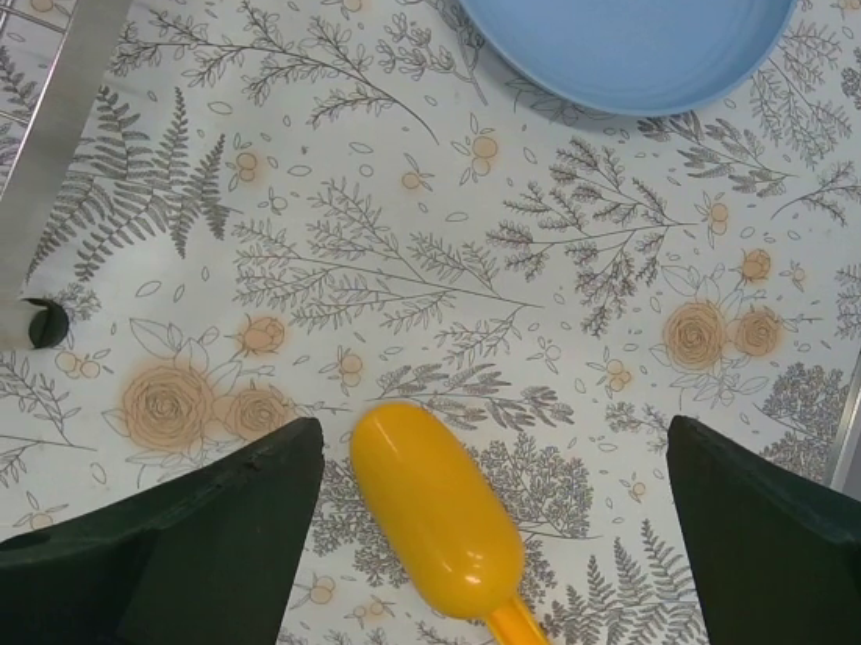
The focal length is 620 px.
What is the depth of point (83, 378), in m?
0.28
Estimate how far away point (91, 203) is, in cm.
27.9
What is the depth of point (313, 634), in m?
0.32
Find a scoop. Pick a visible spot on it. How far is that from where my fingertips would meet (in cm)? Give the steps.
Where the fingertips would meet: pixel (494, 431), depth ≈ 14.9 cm
Scoop: pixel (443, 517), depth ≈ 29.3 cm
Forward = object depth - fingertip depth = 29.3 - 14.9 = 14.4 cm
Right of the fingertips ≈ -2.6 cm
Down from the fingertips ≈ 6.0 cm
Distance = √(forward² + right² + down²) = √(14.4² + (-2.6)² + 6.0²) = 15.8 cm
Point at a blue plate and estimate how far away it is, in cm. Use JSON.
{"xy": [619, 41], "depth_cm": 32.3}
